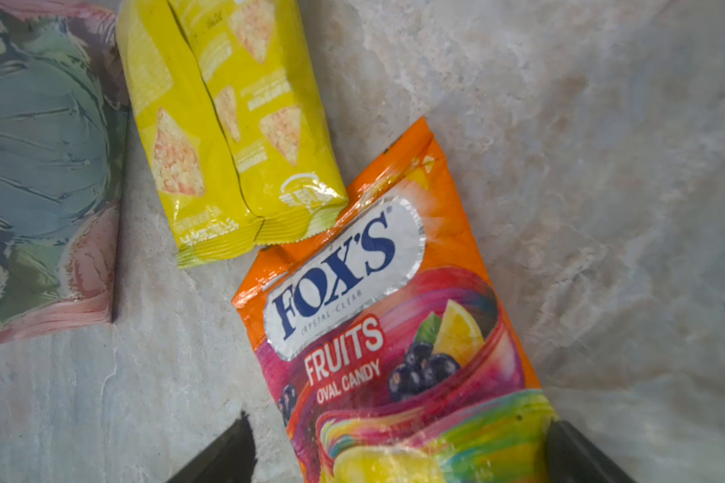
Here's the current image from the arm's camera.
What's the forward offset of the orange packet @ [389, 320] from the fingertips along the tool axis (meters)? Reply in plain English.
The fingertips would draw level with the orange packet @ [389, 320] after a forward move of 0.025 meters.
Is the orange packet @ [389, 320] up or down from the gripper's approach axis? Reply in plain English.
In the gripper's own frame, the vertical direction toward the orange packet @ [389, 320] is up.
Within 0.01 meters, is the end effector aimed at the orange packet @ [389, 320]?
no
